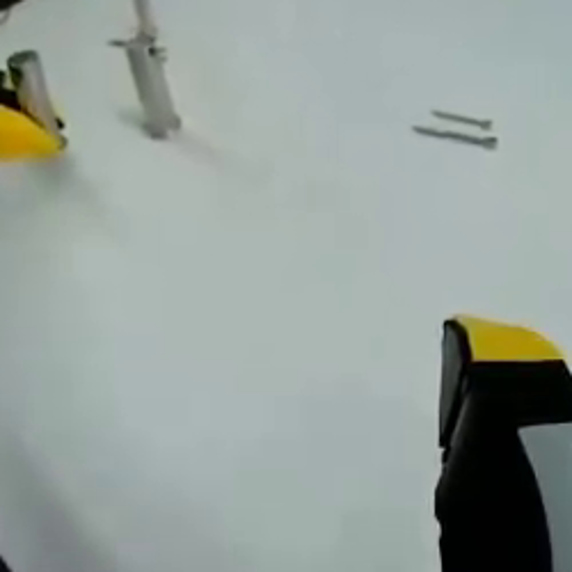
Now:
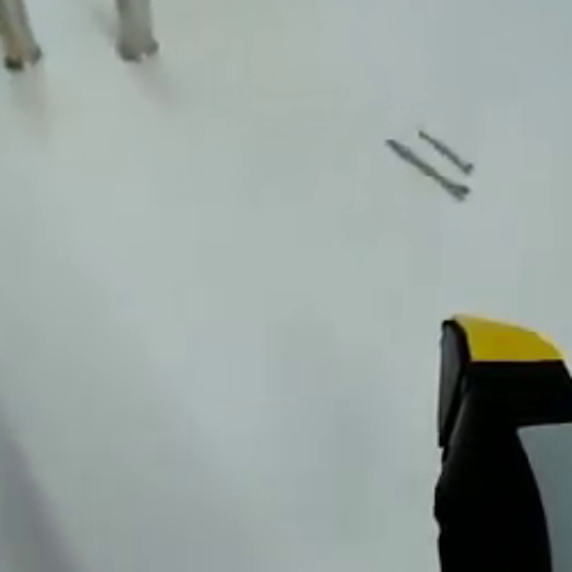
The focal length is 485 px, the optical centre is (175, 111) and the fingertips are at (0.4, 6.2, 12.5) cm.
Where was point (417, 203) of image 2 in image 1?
[458, 166]
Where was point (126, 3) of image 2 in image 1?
[146, 84]
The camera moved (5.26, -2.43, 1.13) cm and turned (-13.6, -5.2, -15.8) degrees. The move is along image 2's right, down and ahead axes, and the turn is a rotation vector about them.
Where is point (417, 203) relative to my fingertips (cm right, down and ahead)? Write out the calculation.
Same point in image 1: (458, 166)
Lens distortion: too large to triangulate
Depth by eye ~ 21.1 cm
Right of the camera ~ 11.7 cm
Down from the camera ~ 4.4 cm
From the fingertips = (right, down, depth) - fingertips = (11.7, 4.4, 21.1) - (0.4, 6.2, 12.5) = (11.3, -1.8, 8.6) cm
Would closing now pinch that exact spot? no
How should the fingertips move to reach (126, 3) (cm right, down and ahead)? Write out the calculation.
Same point in image 1: (146, 84)
Lens distortion: small
Corrected for the turn = (146, 84) rotated by (13.6, 5.2, 15.8) degrees = (215, -35)
Shift in x = 215 - 126 = 89 px
Pixels from centre = 215 - 175 = 40 px
Depth = (focal length * move right - pixels from centre * move ahead) / shift = (485 * 5.26 - 40 * 1.13) / 89 = (2551.1 - 45.2) / 89 = 2505.9 / 89 = 28.2 cm
Right of the camera ~ -2.9 cm
Down from the camera ~ -6.4 cm
From the fingertips = (right, down, depth) - fingertips = (-2.9, -6.4, 28.2) - (0.4, 6.2, 12.5) = (-3.3, -12.6, 15.7) cm
Would closing now pinch that exact spot? no
